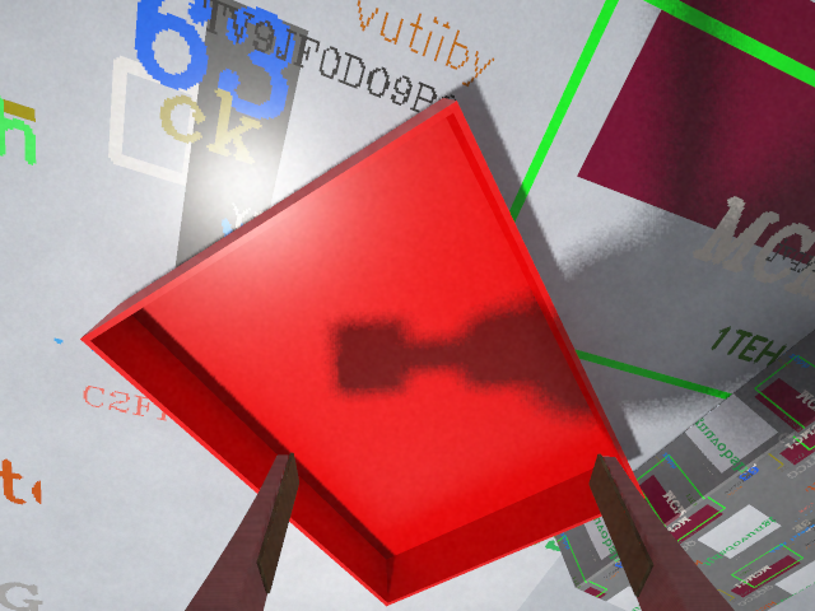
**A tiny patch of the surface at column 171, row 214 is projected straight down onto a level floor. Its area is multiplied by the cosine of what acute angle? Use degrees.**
0 degrees

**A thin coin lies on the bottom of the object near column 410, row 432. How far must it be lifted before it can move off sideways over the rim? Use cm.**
2.2cm

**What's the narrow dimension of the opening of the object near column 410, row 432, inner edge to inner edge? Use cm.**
13.0cm

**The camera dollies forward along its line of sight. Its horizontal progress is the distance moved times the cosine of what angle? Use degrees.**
62 degrees

